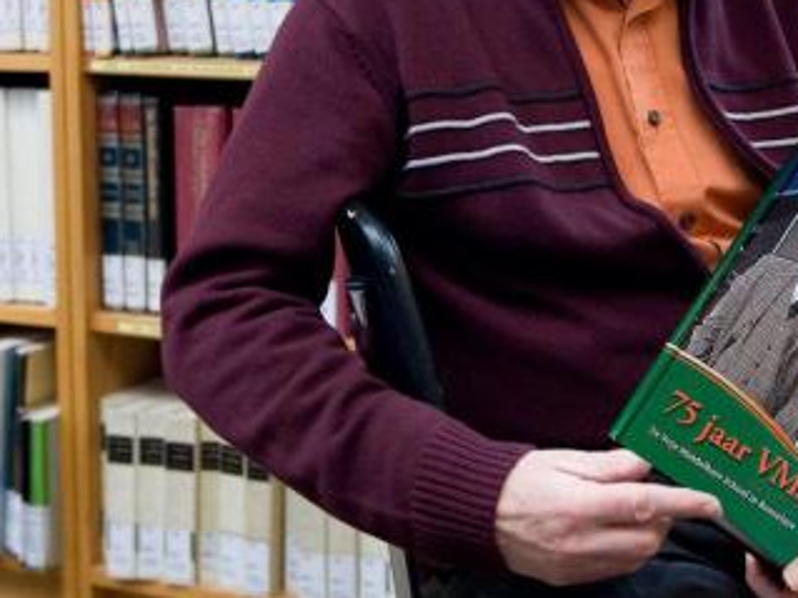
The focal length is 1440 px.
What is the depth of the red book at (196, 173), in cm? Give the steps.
Edge pixels: (183, 104), (182, 245)
Physical size ≈ 20.3 cm
Size in pixels = sqrt((183 - 182)^2 + (245 - 104)^2) = 141 px
Depth = focal length * physical size / size in pixels = 1440 * 20.3 / 141 = 207.3 cm
